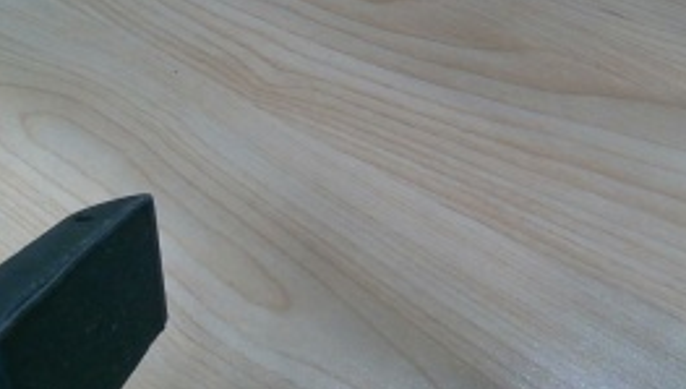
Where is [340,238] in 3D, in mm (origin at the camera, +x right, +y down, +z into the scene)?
(0, 10, 129)

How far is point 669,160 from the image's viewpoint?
143mm

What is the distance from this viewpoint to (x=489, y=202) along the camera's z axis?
0.442 feet

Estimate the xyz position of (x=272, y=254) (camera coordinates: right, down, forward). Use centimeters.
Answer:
(-1.5, 1.3, 12.6)

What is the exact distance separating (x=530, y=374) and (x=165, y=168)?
9.6cm

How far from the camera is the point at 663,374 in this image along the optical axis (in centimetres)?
10.8

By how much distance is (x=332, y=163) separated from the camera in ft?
0.468

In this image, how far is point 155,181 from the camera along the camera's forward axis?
139mm

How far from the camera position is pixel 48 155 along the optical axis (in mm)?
144

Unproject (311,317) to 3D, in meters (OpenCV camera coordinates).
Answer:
(-0.006, 0.025, 0.117)

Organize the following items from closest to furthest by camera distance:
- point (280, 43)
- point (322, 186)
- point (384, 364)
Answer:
1. point (384, 364)
2. point (322, 186)
3. point (280, 43)

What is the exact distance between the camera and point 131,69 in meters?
0.166

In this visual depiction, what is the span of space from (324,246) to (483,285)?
3.6cm

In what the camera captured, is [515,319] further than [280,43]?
No

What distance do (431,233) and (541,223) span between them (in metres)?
0.026

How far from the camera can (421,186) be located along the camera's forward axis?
138mm

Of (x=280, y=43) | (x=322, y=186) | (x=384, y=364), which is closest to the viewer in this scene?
(x=384, y=364)

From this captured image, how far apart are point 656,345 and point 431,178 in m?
0.061

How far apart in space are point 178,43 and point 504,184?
0.348ft

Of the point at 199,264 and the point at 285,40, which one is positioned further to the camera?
the point at 285,40

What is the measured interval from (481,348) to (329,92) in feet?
0.269

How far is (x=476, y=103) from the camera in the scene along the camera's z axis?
157 mm

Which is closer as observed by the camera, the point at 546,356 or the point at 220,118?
the point at 546,356
